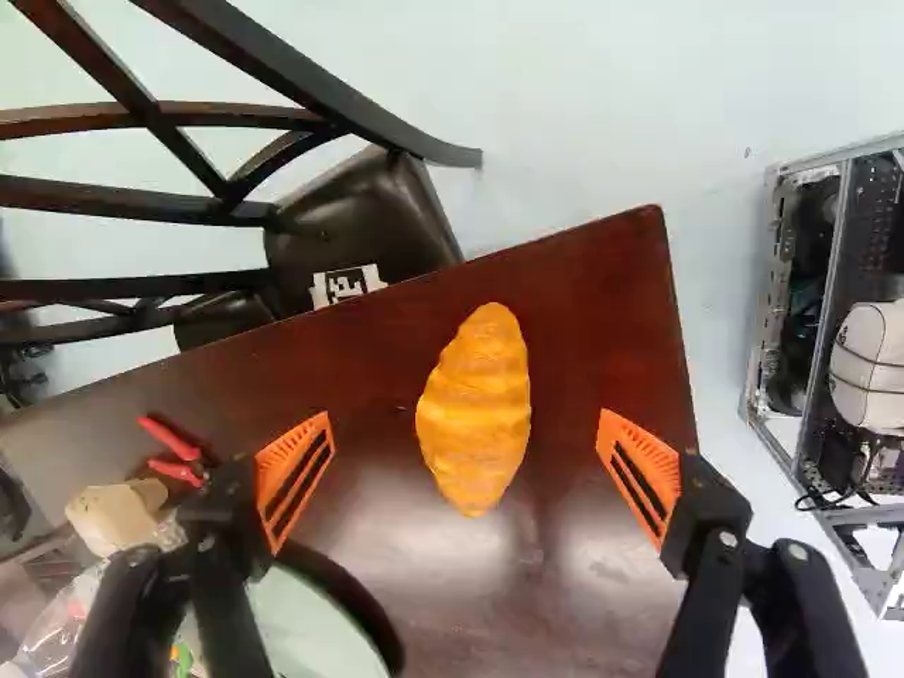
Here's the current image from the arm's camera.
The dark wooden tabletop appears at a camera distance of 170 millimeters.
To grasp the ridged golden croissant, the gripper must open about 64 millimeters.
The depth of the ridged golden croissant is 172 millimeters.
